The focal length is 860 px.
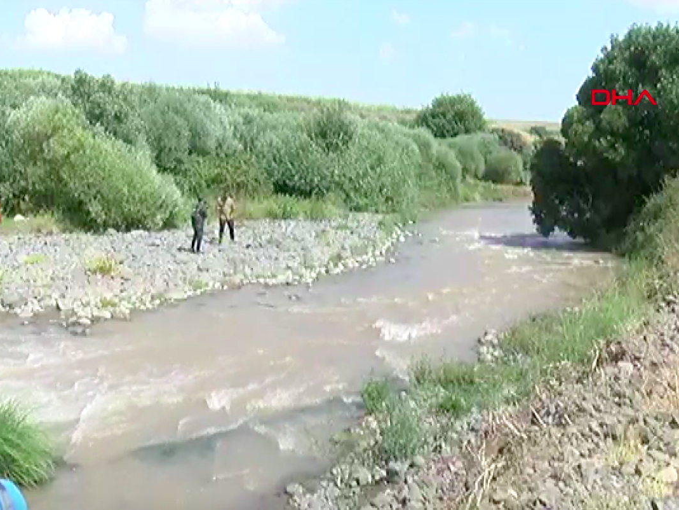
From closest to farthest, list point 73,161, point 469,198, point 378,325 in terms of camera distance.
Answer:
point 378,325 → point 73,161 → point 469,198

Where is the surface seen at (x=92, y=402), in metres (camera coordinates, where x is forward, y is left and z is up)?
(12.02, 3.45, -2.06)

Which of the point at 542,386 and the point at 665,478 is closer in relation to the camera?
the point at 665,478

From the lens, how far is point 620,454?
7366 mm

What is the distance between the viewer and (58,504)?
346 inches

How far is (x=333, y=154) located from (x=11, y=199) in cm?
1721

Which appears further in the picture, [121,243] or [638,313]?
[121,243]

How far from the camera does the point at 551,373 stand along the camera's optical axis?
427 inches

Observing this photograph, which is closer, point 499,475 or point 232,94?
point 499,475

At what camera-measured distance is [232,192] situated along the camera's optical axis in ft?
121

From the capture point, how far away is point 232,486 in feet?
30.8

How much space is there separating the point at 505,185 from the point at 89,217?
4353 centimetres

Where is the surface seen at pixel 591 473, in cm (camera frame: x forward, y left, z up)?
(689, -200, -173)

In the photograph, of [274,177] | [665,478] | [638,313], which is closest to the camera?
[665,478]

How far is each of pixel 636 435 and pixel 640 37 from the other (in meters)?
24.3

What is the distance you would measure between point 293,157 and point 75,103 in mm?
11088

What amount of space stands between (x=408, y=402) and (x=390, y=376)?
275 centimetres

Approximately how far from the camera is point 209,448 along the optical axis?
10460 millimetres

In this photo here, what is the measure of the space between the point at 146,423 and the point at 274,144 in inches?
1252

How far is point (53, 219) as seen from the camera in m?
28.5

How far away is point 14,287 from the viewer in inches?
733

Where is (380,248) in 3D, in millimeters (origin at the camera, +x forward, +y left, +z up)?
(30080, -1434, 232)

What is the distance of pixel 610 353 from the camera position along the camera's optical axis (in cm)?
1087
